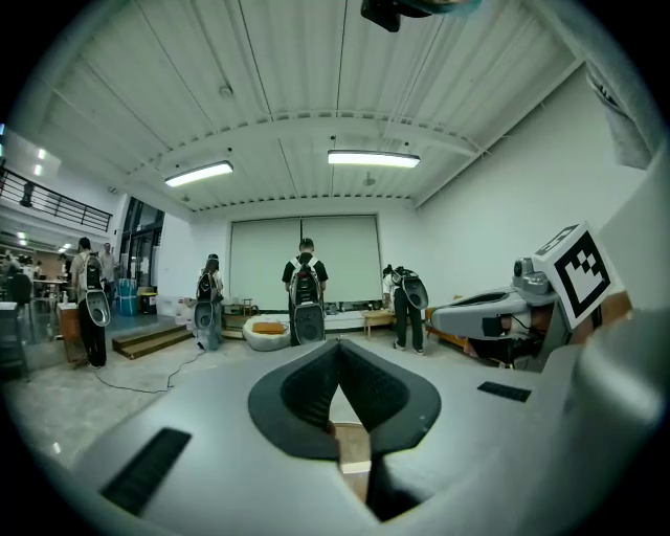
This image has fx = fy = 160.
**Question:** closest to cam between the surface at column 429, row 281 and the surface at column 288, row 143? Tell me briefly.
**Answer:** The surface at column 288, row 143 is closer to the camera.

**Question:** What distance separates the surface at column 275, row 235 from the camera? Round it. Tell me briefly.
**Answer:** The surface at column 275, row 235 sits about 3.7 meters away.

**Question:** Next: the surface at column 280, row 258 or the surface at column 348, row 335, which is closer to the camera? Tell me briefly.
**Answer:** The surface at column 348, row 335 is closer to the camera.

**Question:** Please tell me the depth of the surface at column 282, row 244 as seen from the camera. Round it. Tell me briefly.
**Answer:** Estimated at 3.6 meters.

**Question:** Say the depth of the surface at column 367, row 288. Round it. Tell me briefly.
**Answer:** It's about 3.6 meters away.

